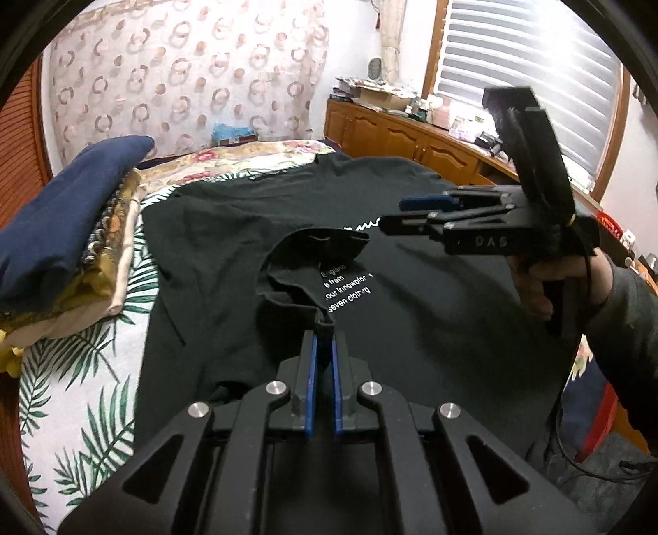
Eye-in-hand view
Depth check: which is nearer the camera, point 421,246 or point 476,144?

point 421,246

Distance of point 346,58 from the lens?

roughly 1670 mm

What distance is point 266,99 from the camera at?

roughly 1648 mm

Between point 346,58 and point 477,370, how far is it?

roughly 2526 mm

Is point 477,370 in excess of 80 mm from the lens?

yes

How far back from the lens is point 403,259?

roughly 242 mm

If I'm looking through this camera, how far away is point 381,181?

roughly 376 mm

